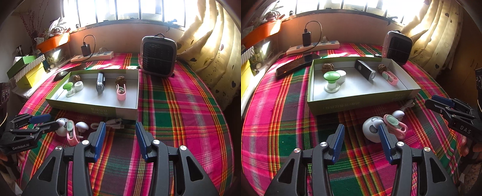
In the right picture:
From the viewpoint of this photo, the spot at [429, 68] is 701 mm away.
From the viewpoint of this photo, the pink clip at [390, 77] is 234 mm away.
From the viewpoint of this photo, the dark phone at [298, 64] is 220 mm away.
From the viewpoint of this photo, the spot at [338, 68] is 241 mm away.
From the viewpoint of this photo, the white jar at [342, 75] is 193 mm away.
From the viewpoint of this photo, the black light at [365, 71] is 221 mm away.
